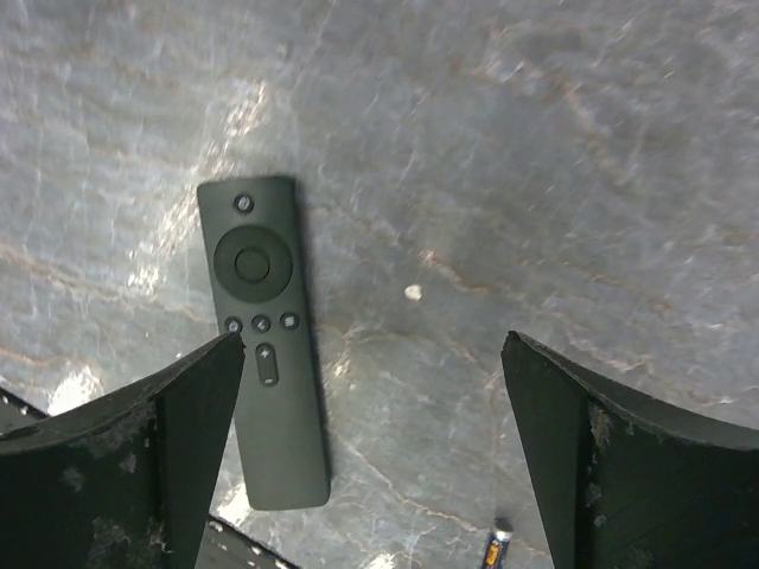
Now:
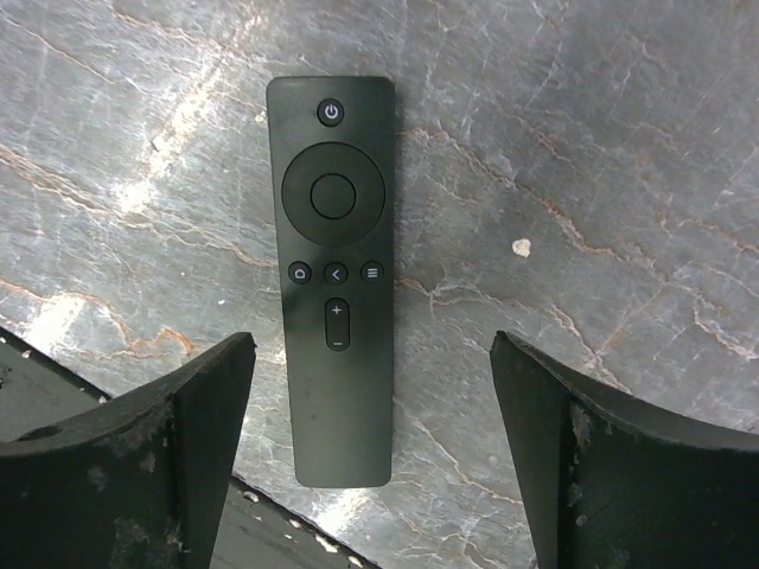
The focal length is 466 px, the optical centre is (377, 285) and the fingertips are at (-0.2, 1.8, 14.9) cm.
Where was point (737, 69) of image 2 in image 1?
[554, 143]
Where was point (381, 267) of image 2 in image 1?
[296, 316]
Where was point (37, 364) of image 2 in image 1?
[33, 419]
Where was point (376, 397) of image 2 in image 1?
[308, 425]
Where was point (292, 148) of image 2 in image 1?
[218, 231]
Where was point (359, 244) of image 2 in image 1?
[277, 300]
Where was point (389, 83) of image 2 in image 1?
[289, 178]
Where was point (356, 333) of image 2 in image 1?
[283, 371]
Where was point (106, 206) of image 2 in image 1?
[85, 286]
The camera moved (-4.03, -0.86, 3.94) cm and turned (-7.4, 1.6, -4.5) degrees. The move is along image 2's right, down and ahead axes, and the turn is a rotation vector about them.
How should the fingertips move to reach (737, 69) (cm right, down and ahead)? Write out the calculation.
Same point in image 1: (554, 143)
Lens distortion: small
Without the rotation = (554, 143) rotated by (7.4, -1.6, 4.5) degrees = (561, 91)
Shift in x = 561 - 737 = -176 px
Pixels from centre = 561 - 377 = 184 px
Depth = (focal length * move right - pixels from centre * move ahead) / shift = (466 * (-4.03) - 184 * 3.94) / (-176) = (-1877.98 - 724.96) / (-176) = -2602.94 / (-176) = 14.8 cm
Right of the camera ≈ 11.6 cm
Down from the camera ≈ -7.0 cm
Offset = (right, down, depth) - fingertips = (11.6, -7.0, 14.8) - (-0.2, 1.8, 14.9) = (11.8, -8.8, -0.1) cm
Between the fingers? no
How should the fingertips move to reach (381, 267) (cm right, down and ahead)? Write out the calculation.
Same point in image 1: (296, 316)
Lens distortion: small
Without the rotation = (296, 316) rotated by (7.4, -1.6, 4.5) degrees = (283, 249)
Shift in x = 283 - 381 = -98 px
Pixels from centre = 283 - 377 = -94 px
Depth = (focal length * move right - pixels from centre * move ahead) / shift = (466 * (-4.03) - (-94) * 3.94) / (-98) = (-1877.98 - (-370.36)) / (-98) = -1507.62 / (-98) = 15.4 cm
Right of the camera = (x - centre x) * depth / focal length = (381 - 377) * 15.4 / 466 = 0.1 cm
Down from the camera = (y - centre y) * depth / focal length = (267 - 285) * 15.4 / 466 = -0.6 cm
Offset = (right, down, depth) - fingertips = (0.1, -0.6, 15.4) - (-0.2, 1.8, 14.9) = (0.3, -2.4, 0.5) cm
Between the fingers? no
